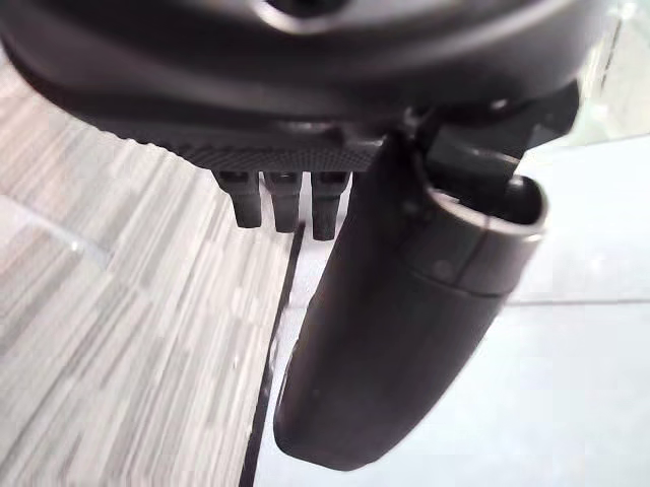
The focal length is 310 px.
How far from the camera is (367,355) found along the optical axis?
7.4 cm

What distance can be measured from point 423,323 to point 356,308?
15 mm

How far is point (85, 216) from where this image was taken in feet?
2.244

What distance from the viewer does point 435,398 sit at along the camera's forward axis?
0.079 m

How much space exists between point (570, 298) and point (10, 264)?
1388mm

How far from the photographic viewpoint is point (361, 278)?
6.9cm

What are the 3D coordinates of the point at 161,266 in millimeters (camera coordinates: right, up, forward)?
(-459, -33, 859)

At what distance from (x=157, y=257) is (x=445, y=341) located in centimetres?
92.5

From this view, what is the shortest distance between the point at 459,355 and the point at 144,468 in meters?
1.018

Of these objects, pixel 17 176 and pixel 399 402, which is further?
pixel 17 176

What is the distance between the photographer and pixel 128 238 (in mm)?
775

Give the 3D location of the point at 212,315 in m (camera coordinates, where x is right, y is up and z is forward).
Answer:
(-0.380, -0.204, 1.030)

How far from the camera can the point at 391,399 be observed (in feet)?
0.259

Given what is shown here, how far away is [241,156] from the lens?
84mm

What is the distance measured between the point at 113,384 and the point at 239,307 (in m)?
0.484

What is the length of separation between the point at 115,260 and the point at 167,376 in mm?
358

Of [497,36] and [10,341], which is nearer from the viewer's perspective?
[497,36]

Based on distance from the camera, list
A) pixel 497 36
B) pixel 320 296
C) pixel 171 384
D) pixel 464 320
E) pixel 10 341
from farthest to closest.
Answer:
1. pixel 171 384
2. pixel 10 341
3. pixel 320 296
4. pixel 464 320
5. pixel 497 36

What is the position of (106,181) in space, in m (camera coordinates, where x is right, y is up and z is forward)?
(-0.523, 0.176, 0.729)

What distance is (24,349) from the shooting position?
573 mm

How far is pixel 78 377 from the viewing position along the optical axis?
2.151 ft

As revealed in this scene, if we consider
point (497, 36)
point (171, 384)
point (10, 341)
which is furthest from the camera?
point (171, 384)

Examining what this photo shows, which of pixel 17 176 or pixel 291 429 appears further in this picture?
pixel 17 176
